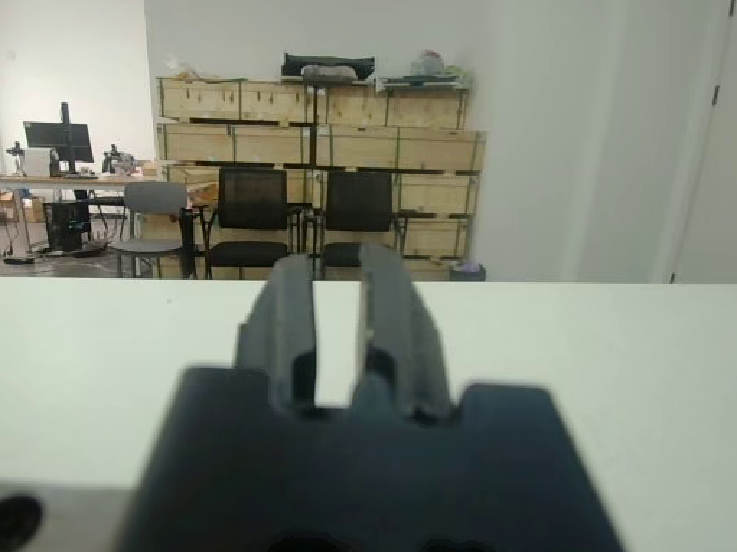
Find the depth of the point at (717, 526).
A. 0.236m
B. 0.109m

A

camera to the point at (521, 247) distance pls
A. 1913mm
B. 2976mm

B

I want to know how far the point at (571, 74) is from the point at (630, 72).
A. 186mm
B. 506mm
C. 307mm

C

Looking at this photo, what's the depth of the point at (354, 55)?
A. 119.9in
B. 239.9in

A

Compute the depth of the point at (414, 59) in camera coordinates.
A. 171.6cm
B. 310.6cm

B

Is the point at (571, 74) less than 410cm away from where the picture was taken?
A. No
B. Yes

B

